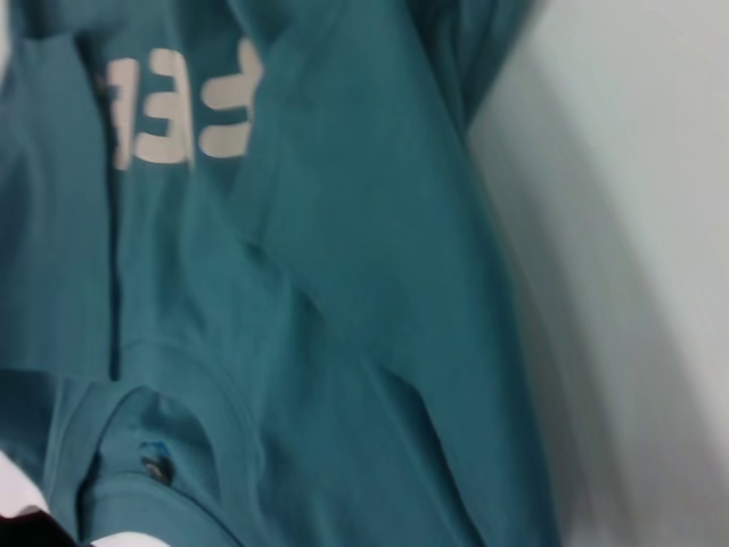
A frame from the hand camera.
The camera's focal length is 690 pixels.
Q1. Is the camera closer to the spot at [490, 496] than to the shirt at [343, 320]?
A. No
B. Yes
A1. B.

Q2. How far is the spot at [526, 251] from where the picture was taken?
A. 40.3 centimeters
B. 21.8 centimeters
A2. B.

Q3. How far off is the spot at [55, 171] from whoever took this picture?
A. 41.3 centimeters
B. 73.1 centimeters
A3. A.

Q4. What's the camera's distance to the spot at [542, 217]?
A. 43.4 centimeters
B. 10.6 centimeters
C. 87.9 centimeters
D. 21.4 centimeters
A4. D.

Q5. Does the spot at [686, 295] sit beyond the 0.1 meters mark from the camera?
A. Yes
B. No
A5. A.

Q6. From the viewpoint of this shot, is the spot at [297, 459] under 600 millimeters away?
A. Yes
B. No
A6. A.

